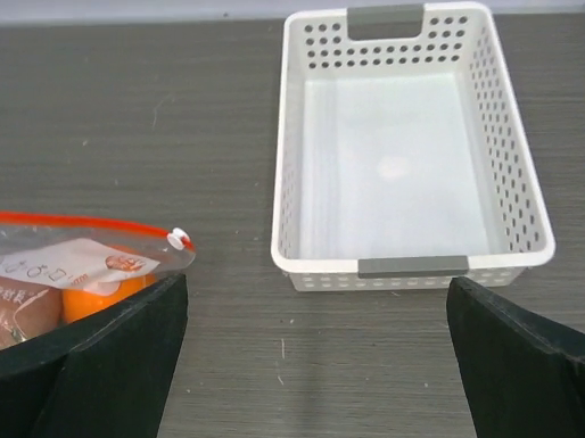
What's the along-axis gap between the gripper tips and the basket located at <521, 182>? No need to be exact.
About 0.18 m

For alignment with the basket located at <521, 182>, would you move the gripper left or right?
Right

